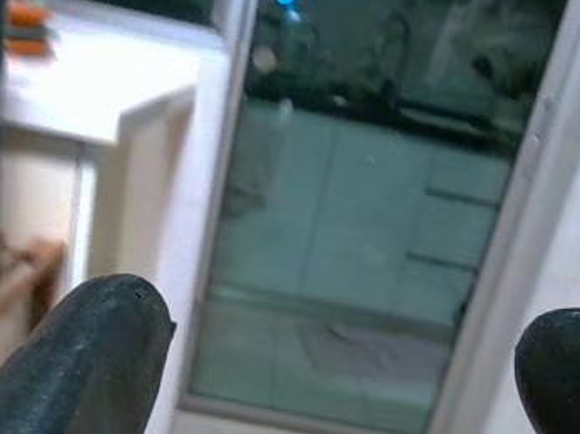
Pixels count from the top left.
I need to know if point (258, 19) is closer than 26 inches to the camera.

no

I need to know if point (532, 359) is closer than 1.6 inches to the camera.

no

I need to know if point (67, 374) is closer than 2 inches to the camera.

no

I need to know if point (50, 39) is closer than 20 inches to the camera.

no

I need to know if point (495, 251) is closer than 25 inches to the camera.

no

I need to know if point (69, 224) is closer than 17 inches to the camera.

no

